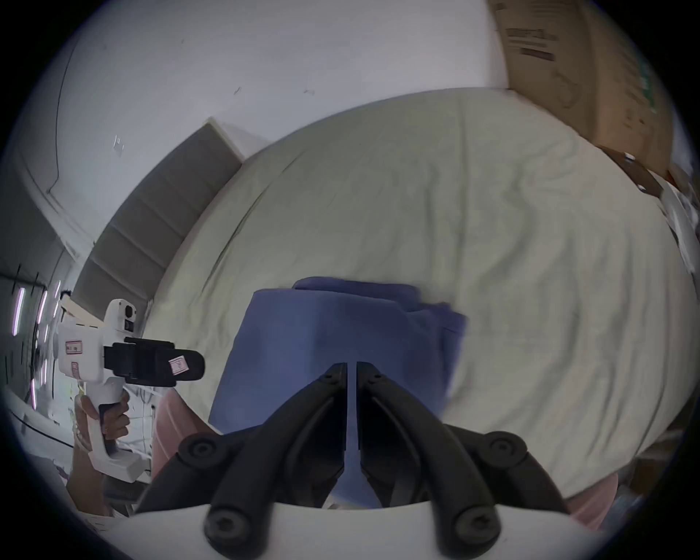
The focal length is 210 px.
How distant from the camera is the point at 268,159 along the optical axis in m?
0.774

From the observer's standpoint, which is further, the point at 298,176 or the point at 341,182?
the point at 298,176

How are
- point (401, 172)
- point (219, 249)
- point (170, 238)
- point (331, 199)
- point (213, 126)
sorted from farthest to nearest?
1. point (213, 126)
2. point (170, 238)
3. point (219, 249)
4. point (331, 199)
5. point (401, 172)

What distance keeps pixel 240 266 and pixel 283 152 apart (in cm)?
63.3

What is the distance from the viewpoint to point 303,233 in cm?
33.6

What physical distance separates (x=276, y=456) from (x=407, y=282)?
200mm

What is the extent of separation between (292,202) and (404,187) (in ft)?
0.795

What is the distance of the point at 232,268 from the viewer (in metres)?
0.379

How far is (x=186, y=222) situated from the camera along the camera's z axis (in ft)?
2.403

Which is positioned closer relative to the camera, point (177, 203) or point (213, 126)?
point (177, 203)

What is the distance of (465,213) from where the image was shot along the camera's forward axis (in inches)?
9.07

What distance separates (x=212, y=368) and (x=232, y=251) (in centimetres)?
26.3

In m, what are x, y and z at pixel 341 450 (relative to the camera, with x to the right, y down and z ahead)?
(-0.004, 0.077, 0.073)

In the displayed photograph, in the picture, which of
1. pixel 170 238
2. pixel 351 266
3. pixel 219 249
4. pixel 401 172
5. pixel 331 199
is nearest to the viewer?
pixel 351 266

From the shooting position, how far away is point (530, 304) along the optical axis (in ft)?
0.487

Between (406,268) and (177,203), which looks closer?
(406,268)

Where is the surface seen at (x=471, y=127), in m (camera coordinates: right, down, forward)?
(0.287, -0.360, 0.343)

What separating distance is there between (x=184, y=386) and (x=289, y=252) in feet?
1.043

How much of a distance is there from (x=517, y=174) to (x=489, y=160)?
0.193ft

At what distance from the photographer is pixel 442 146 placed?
1.086 ft

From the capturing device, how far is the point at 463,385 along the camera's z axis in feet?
0.470

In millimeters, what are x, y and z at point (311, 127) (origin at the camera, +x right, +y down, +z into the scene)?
(-191, -760, 835)

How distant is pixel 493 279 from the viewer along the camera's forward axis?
0.177 meters
